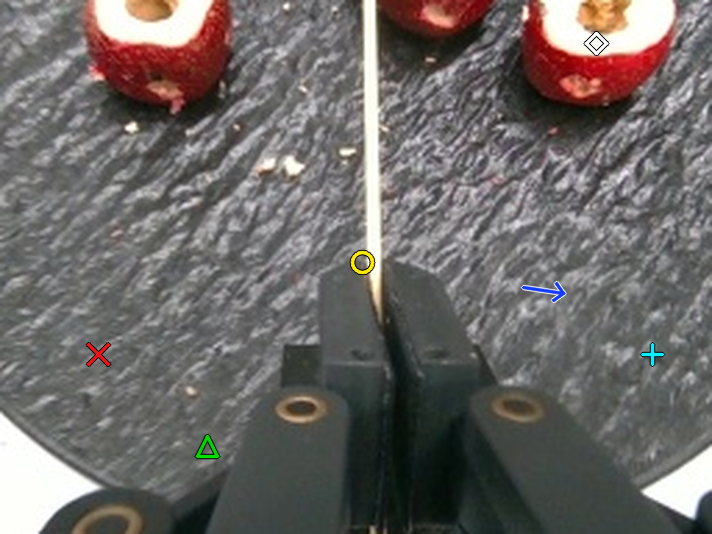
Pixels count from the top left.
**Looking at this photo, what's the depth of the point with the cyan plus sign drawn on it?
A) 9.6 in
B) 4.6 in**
B) 4.6 in

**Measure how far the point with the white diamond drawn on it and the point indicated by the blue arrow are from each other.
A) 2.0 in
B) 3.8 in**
A) 2.0 in

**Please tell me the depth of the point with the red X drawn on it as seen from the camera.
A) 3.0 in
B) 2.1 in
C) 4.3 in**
C) 4.3 in

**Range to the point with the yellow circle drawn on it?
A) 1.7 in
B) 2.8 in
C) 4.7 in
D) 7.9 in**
C) 4.7 in

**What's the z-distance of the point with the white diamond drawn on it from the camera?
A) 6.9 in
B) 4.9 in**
B) 4.9 in

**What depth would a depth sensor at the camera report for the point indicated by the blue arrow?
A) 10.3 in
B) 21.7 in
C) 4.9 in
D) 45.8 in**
C) 4.9 in

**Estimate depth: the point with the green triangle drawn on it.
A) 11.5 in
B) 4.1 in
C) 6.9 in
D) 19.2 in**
B) 4.1 in

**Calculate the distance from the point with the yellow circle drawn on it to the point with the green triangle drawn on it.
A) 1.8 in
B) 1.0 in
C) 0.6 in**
A) 1.8 in

